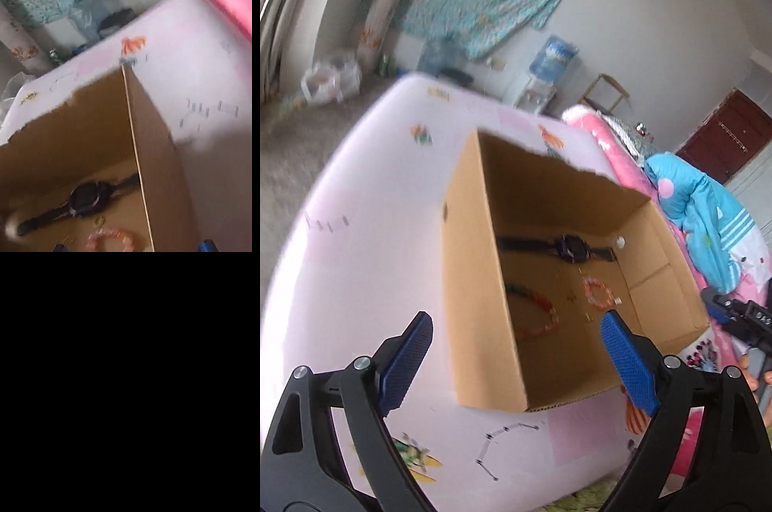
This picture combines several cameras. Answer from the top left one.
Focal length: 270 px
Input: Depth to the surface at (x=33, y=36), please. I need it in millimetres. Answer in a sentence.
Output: The camera sees the surface at (x=33, y=36) at a depth of 1981 mm.
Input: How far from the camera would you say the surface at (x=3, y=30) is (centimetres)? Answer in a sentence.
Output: The surface at (x=3, y=30) sits 171.6 cm from the camera.
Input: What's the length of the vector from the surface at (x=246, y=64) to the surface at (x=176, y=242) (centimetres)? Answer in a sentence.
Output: Between the surface at (x=246, y=64) and the surface at (x=176, y=242), the distance is 25.9 cm.
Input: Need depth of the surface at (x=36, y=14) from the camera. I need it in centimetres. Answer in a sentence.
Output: From the lens, the surface at (x=36, y=14) is about 187.1 cm away.
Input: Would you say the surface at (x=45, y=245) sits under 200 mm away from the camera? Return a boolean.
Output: False
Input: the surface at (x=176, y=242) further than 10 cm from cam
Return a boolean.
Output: True
